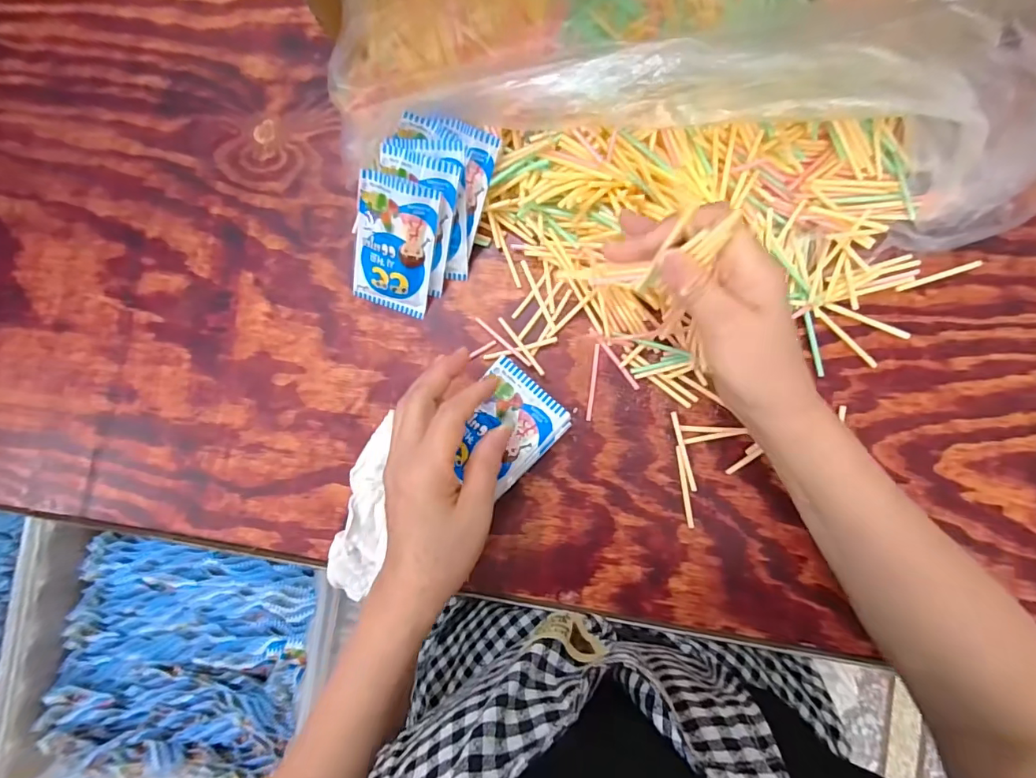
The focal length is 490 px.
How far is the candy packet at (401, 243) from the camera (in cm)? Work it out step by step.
Edge pixels: (400, 177), (384, 306)
Real span ≈ 10.5 cm
Apparent span = √((400 - 384)² + (306 - 177)²) = 130 px
Depth = focal length · real span / apparent span = 490 · 10.5 / 130 = 39.6 cm
